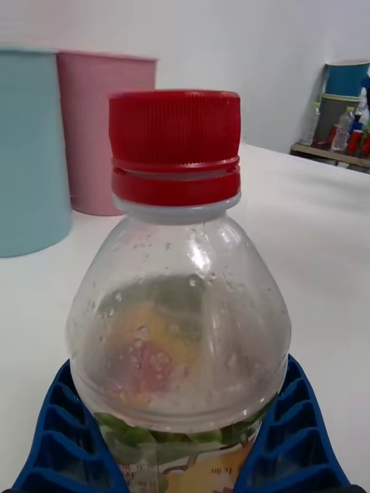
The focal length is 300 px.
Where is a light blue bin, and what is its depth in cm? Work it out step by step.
Position in the image: (35, 204)
Endpoints: (35, 51), (35, 250)
Apparent size = 250 - 51 = 199 px
Actual size ~ 21.7 cm
Distance from the camera = focal length * actual size / apparent size = 300 * 21.7 / 199 = 32.7 cm
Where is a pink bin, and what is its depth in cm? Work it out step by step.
Position in the image: (85, 86)
Endpoints: (95, 214), (107, 55)
Apparent size = sqrt((107 - 95)**2 + (214 - 55)**2) = 159 px
Actual size ~ 22.0 cm
Distance from the camera = focal length * actual size / apparent size = 300 * 22.0 / 159 = 41.5 cm
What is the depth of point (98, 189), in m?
0.458
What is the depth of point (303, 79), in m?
1.266
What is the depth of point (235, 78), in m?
0.866
